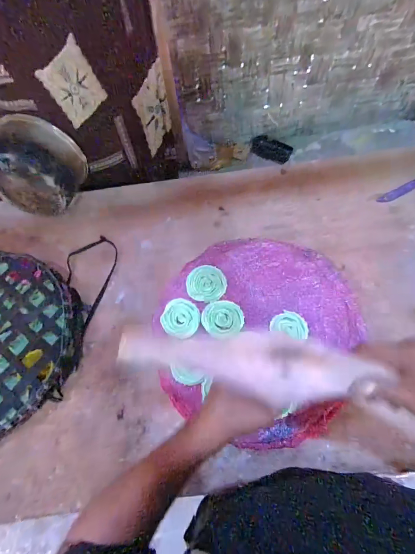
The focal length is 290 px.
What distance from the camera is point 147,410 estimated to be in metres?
0.492

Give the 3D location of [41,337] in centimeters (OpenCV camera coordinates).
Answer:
(-30.1, 11.0, 53.0)

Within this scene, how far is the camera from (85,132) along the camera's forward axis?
2.082 feet

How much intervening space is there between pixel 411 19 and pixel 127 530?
1.046m

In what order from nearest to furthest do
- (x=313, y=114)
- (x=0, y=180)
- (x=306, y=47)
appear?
(x=0, y=180)
(x=306, y=47)
(x=313, y=114)

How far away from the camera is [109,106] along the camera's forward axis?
23.35 inches

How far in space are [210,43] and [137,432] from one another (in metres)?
0.790

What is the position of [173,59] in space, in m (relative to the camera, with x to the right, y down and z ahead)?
(-0.075, -0.479, 0.661)

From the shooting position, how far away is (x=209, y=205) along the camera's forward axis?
0.679 meters

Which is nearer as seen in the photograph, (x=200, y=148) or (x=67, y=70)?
(x=67, y=70)

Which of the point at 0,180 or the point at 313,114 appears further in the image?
the point at 313,114

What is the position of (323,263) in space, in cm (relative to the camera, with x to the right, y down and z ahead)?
(22.8, -2.6, 58.2)

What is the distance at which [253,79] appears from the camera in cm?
73.3

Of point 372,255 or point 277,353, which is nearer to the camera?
point 277,353

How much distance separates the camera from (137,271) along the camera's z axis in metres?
0.621

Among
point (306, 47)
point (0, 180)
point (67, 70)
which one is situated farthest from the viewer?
point (306, 47)

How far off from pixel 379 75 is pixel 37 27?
76.7 centimetres

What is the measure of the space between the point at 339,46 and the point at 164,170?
49.2 cm

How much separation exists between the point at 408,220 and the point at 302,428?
19.24 inches

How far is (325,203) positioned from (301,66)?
1.113 feet

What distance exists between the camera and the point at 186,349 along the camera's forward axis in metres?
0.528

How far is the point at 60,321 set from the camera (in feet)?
1.781

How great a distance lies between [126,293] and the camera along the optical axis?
0.599m
